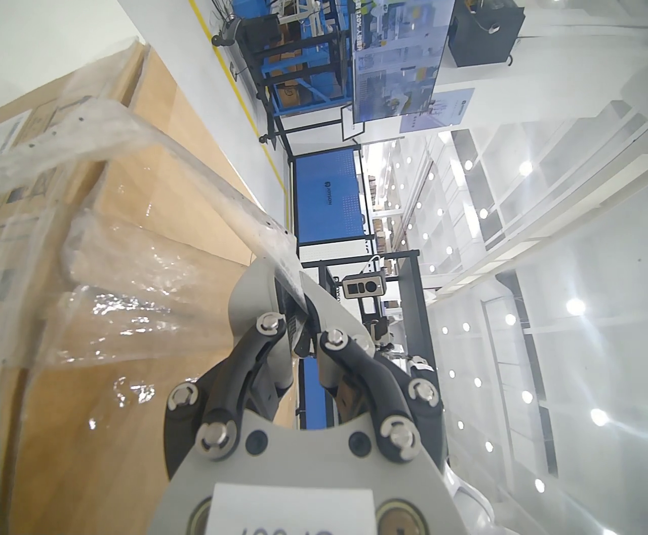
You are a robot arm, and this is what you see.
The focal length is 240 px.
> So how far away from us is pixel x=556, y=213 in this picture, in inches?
About 129.4 inches
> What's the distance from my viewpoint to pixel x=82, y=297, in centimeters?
About 7.7 centimeters
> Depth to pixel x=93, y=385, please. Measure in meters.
About 0.080 meters
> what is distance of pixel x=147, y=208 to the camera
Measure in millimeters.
About 105 millimeters
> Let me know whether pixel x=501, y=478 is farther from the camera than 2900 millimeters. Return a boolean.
True
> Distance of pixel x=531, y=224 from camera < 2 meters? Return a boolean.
False
